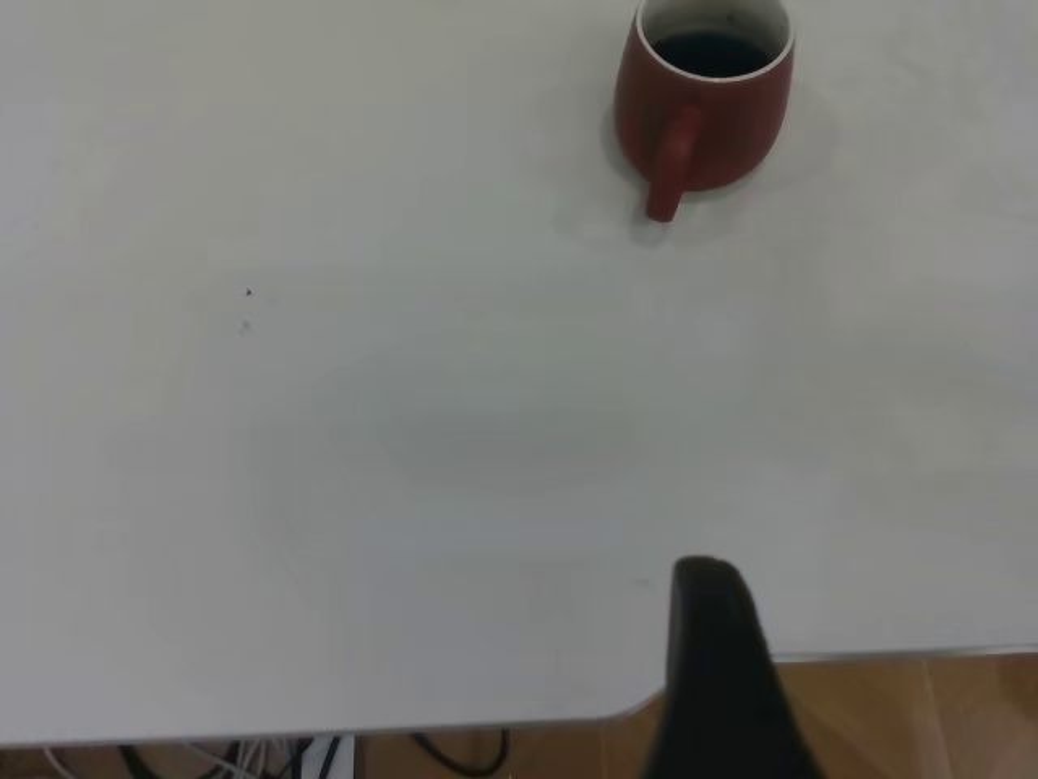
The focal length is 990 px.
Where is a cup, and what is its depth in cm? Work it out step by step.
Location: (706, 106)
Endpoints: (613, 111), (785, 111)
Apparent size = 785 - 613 = 172 px
Real size: about 9.4 cm
Depth = focal length * real size / apparent size = 990 * 9.4 / 172 = 54.1 cm
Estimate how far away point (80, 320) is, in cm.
54.4
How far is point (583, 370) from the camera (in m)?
0.529
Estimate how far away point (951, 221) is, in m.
0.566
